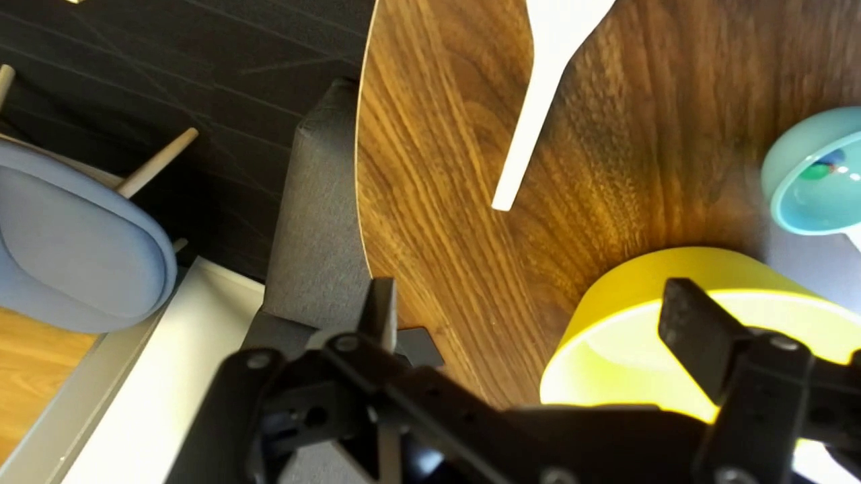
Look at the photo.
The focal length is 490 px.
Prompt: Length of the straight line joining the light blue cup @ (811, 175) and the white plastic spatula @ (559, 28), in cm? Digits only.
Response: 14.3

